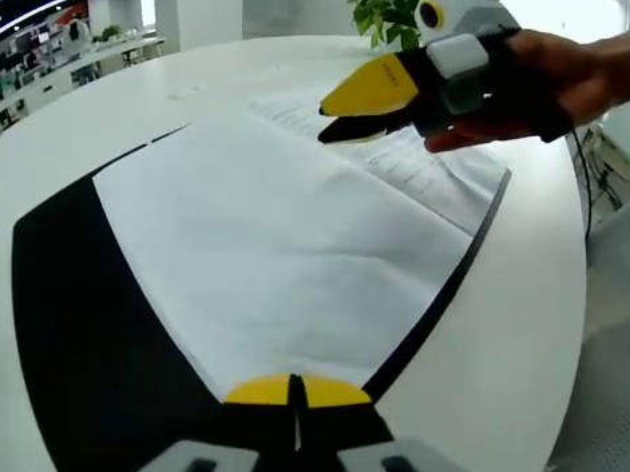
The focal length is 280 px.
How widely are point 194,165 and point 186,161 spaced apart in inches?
0.50

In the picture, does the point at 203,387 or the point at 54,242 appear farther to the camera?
the point at 54,242

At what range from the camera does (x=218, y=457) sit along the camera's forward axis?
5.0 centimetres

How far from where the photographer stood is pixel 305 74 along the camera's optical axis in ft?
1.59

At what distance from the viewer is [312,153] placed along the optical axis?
0.806ft

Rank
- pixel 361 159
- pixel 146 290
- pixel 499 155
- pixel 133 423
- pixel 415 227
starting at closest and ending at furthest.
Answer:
pixel 133 423
pixel 146 290
pixel 415 227
pixel 361 159
pixel 499 155

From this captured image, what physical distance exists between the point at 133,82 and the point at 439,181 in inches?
26.59

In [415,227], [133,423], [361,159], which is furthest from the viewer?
[361,159]

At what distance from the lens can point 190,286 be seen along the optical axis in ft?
0.48

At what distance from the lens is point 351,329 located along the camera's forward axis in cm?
13.8

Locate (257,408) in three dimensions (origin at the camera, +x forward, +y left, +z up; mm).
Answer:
(76, 18, -55)

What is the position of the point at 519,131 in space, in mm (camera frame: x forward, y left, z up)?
(150, -145, 74)

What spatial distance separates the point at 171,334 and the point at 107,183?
179 millimetres

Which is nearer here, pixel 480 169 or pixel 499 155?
pixel 480 169

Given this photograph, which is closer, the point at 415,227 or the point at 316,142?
the point at 415,227

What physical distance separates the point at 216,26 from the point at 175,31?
1.359 ft

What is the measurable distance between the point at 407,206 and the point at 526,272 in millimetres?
117

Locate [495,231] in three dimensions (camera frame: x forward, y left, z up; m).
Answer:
(0.209, -0.157, 0.005)

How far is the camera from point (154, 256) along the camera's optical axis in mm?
160

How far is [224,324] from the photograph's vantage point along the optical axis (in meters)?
0.13

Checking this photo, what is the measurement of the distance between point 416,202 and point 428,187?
1.11 inches

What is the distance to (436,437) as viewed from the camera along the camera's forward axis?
0.10 m

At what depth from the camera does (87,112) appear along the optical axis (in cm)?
36.7
